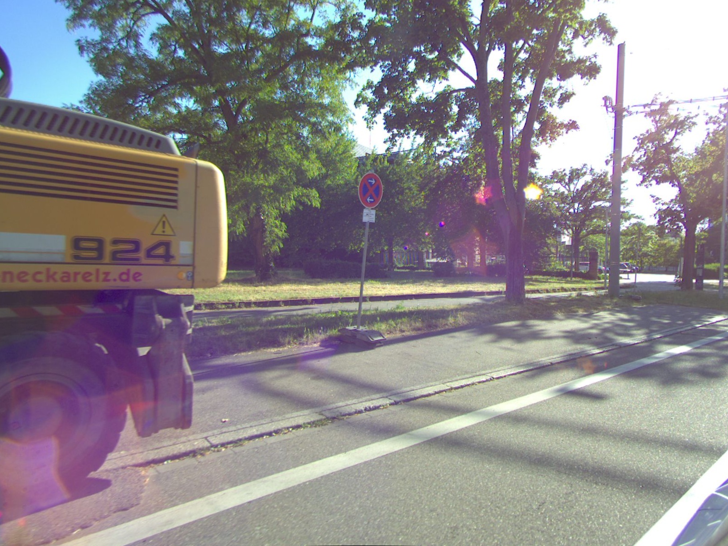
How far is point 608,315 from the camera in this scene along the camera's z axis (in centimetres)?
1310

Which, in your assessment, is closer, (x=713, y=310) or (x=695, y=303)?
(x=713, y=310)

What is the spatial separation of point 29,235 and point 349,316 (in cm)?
702

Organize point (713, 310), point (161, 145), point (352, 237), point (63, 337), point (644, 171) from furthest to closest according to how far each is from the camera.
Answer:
point (352, 237) → point (644, 171) → point (713, 310) → point (161, 145) → point (63, 337)

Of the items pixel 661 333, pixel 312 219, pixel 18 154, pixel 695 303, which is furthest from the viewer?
pixel 312 219

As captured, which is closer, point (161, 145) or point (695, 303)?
point (161, 145)

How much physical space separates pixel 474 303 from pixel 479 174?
6993 millimetres

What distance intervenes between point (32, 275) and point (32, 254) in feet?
0.43

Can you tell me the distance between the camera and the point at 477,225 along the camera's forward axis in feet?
101

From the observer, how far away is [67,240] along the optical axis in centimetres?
304

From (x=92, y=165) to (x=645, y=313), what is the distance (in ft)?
50.7

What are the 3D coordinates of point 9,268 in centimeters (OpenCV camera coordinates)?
(-223, -3, 285)

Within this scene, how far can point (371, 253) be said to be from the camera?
144ft

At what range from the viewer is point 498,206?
1465 cm

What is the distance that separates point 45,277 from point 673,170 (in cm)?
3077

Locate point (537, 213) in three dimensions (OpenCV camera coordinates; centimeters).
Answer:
(1156, -383, 3002)

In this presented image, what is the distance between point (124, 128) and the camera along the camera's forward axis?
3562mm

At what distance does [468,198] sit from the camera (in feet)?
109

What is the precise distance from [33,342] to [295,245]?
1481 inches

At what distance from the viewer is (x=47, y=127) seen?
3.21m

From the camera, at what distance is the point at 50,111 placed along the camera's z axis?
3232 millimetres

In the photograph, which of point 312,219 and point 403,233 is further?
point 312,219

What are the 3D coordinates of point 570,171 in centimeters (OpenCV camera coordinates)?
(1731, -819, 3771)
